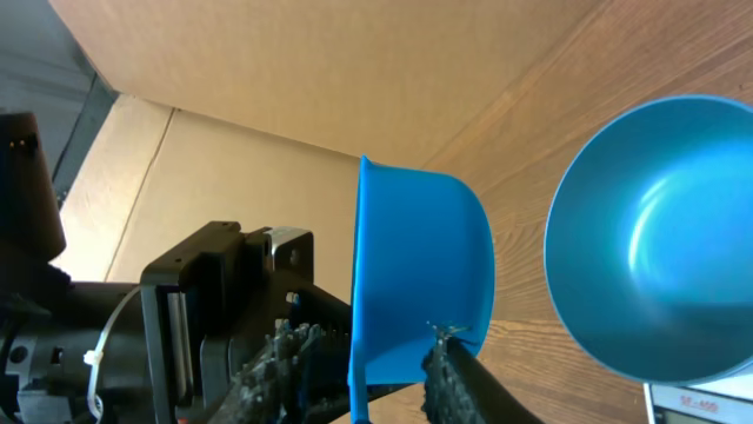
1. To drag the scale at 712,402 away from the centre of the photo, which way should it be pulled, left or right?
right
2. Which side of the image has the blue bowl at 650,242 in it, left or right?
right
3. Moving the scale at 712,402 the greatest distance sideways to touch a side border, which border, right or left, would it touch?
left
